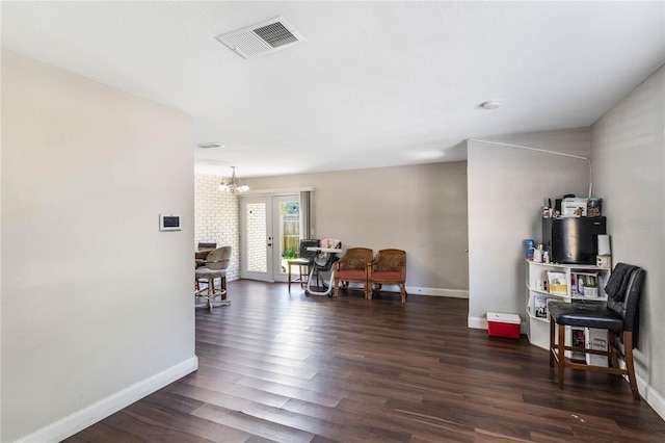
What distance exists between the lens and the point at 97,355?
232 cm

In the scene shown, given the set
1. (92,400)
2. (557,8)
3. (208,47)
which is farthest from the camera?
(92,400)

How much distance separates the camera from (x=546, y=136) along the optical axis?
3.80 meters

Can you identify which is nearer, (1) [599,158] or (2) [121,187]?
(2) [121,187]

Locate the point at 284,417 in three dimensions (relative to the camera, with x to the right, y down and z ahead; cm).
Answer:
(-35, 140, 227)

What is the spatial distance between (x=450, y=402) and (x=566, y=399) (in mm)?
912

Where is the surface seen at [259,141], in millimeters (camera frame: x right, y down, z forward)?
(-972, -1055, 4215)

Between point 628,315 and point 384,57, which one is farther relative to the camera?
point 628,315

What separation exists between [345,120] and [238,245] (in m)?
5.48

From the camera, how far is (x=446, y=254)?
235 inches

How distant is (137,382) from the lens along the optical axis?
8.45 ft

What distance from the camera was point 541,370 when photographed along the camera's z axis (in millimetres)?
2947

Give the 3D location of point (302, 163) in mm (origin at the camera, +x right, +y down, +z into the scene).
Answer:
(-550, -1071, 5895)

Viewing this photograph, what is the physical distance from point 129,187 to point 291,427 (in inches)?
86.0

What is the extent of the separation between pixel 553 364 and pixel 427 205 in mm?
3498

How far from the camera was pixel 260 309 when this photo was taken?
16.9 feet

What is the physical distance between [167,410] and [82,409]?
55cm

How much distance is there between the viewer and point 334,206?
22.7ft

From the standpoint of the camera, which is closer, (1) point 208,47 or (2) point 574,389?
(1) point 208,47

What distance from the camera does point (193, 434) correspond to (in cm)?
212

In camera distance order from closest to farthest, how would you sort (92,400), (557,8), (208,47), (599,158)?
(557,8)
(208,47)
(92,400)
(599,158)

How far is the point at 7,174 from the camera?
1903mm

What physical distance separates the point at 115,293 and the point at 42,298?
1.49ft
